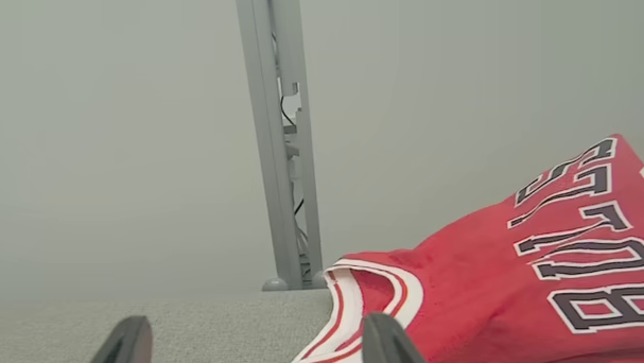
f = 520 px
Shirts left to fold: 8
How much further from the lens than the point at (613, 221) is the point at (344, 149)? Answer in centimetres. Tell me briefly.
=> The depth of the point at (344, 149) exceeds that of the point at (613, 221) by 37.8 cm.
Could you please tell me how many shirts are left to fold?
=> 8 shirts
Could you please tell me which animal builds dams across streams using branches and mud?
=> Beavers build dams across streams using branches and mud.
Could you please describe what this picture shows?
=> A red sports jersey with black and white lettering lies on a grey surface, with a grey metal post and a pale wall behind it and two dark gripper fingertips at the bottom edge.
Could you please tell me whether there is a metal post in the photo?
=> Yes, there is a grey metal post.
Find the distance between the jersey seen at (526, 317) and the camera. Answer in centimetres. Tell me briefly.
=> In camera coordinates, the jersey seen at (526, 317) has a depth of 27.6 cm.
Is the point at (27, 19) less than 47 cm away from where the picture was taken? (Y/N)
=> N
